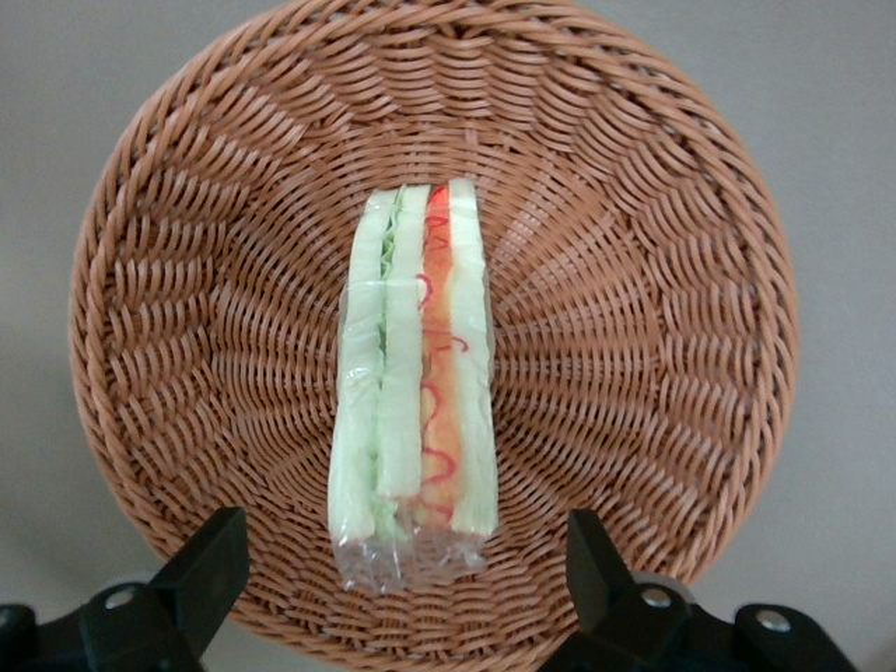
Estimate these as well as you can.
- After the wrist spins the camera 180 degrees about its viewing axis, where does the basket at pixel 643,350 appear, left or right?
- left
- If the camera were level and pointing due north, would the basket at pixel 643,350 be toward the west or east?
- east
